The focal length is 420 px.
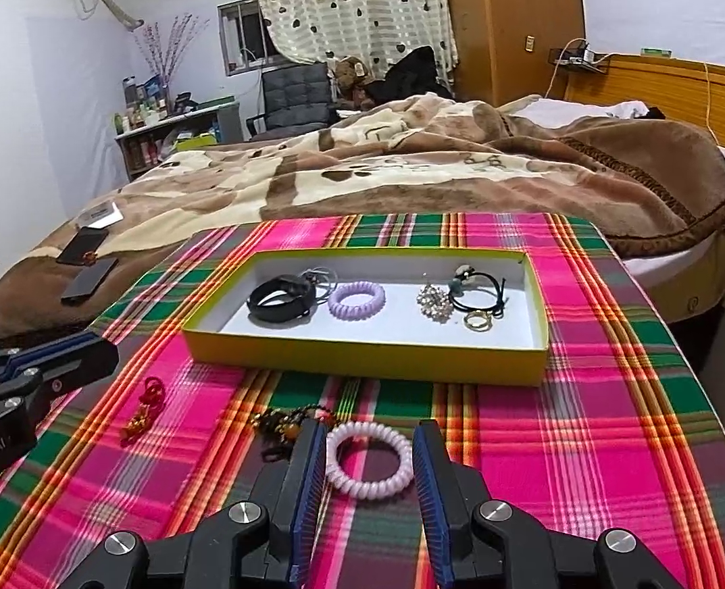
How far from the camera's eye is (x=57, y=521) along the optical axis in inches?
7.43

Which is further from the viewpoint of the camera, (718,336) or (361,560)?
(718,336)

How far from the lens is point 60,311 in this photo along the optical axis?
602 mm

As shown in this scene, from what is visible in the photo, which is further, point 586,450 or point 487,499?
point 586,450

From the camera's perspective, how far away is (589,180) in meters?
0.834

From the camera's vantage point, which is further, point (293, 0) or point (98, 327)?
point (293, 0)

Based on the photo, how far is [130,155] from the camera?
7.577 ft

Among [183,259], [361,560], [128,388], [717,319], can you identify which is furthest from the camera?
[717,319]

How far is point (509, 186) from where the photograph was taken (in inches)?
32.54

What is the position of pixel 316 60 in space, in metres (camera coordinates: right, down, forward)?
(-0.298, -1.534, 2.399)

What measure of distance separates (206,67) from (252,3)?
55.5cm

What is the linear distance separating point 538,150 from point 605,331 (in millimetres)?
926

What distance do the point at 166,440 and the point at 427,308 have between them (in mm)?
234

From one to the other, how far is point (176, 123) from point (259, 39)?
80.2 centimetres

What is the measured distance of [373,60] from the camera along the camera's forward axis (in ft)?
8.082

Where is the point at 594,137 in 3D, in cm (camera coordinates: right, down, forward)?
(60.0, -42.3, 91.2)

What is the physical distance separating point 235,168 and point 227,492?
1.129 m

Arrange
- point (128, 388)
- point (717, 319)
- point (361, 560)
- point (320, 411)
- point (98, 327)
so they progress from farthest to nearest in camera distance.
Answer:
point (717, 319) > point (98, 327) > point (128, 388) > point (320, 411) > point (361, 560)

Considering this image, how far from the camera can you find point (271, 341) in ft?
0.961

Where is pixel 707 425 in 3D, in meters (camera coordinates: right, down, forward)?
(0.235, 0.083, 0.199)

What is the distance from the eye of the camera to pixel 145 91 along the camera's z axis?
7.732 feet

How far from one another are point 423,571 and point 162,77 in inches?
121.88

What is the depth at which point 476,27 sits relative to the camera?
6.063 feet
